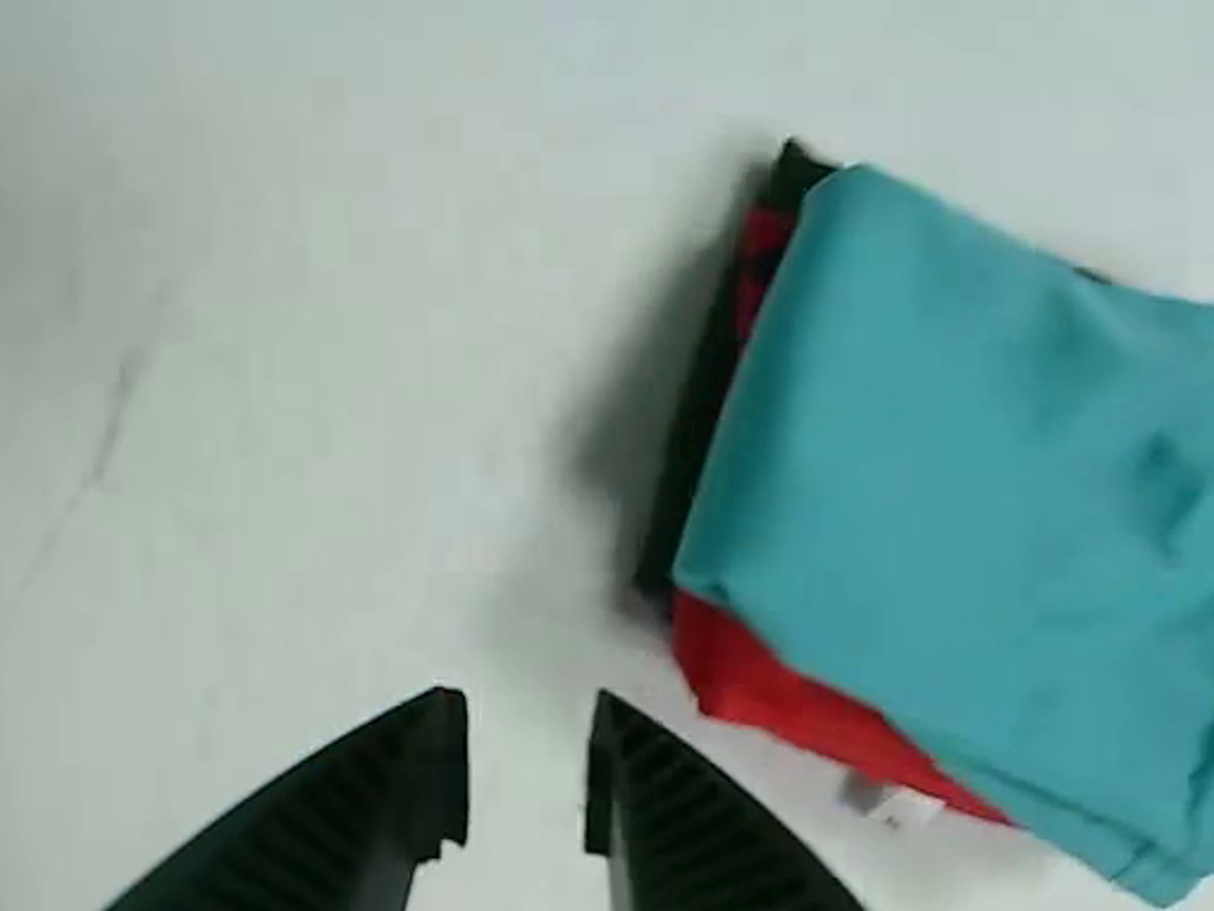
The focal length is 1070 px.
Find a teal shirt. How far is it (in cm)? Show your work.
Position in the image: (976, 504)
Opposite edges: (908, 787), (1102, 276)
Size in the image = sqrt((1102 - 908)^2 + (787 - 276)^2) = 547 px
Actual size: about 14.2 cm
Distance = focal length * actual size / size in the image = 1070 * 14.2 / 547 = 27.8 cm
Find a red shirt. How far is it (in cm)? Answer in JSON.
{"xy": [788, 683], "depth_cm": 26.7}
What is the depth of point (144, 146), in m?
0.291
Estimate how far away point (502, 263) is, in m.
0.304
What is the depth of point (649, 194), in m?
0.312
